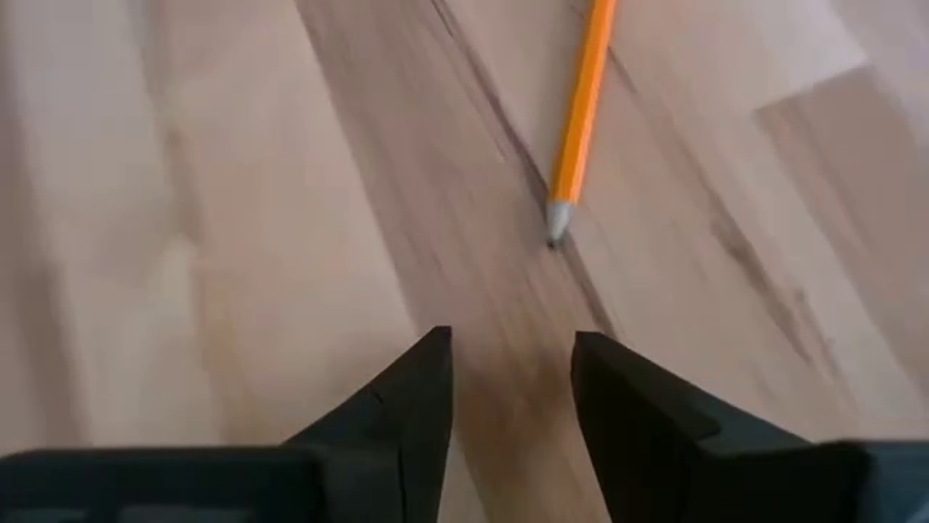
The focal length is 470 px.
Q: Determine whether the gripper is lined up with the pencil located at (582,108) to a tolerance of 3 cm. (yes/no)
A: No.
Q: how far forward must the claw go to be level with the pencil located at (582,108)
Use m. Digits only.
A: 0.027
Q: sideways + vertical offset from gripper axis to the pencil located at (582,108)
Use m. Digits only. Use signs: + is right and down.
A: 0.016, -0.051
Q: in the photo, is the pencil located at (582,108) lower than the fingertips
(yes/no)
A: No.
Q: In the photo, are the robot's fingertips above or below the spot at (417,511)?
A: Above.
